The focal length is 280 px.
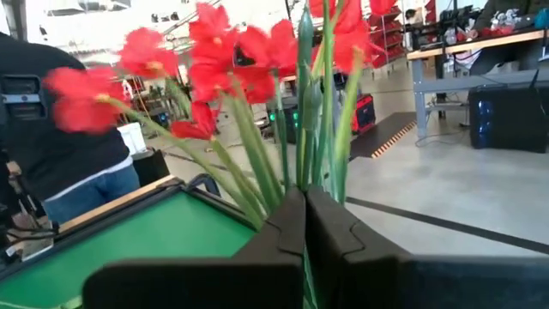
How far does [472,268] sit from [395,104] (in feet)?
14.16

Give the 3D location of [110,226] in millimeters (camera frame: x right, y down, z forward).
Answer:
(-371, 167, 631)

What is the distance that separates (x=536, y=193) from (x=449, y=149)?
2.627 ft

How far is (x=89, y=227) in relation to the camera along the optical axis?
0.63 meters

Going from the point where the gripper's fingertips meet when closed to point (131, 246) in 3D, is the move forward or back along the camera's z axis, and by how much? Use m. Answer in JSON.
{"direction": "forward", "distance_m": 0.418}

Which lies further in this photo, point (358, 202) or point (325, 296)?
point (358, 202)

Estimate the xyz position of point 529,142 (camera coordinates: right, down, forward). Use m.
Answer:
(1.944, -0.075, 2.080)

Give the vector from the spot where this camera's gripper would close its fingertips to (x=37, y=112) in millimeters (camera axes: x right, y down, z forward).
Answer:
(-321, -71, 254)

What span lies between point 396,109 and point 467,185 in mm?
2070

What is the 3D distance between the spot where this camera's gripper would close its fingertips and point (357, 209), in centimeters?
192.9

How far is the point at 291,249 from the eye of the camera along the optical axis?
0.198ft

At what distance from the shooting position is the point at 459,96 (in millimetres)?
2706

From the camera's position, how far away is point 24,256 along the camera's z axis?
0.54 metres

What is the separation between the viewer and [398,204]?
183.3 centimetres

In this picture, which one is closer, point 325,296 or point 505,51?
point 325,296

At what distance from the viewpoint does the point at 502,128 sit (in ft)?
7.13

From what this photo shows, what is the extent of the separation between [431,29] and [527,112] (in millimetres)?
1139

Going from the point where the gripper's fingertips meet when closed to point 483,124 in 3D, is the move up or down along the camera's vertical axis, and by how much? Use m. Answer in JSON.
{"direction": "up", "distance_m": 0.248}

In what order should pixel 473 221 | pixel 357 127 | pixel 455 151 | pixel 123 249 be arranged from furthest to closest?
pixel 357 127, pixel 455 151, pixel 473 221, pixel 123 249

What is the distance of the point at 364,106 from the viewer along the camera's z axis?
326.6cm

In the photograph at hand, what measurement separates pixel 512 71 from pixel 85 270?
2.98 metres

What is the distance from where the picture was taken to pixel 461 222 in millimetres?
1541

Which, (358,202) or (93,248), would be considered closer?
(93,248)

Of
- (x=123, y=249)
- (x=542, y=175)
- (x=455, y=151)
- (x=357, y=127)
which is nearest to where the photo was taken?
(x=123, y=249)

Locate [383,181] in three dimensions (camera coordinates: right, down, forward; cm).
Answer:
(86.4, 22.2, 215.3)

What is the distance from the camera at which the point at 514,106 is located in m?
2.09

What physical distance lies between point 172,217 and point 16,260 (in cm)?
29.5
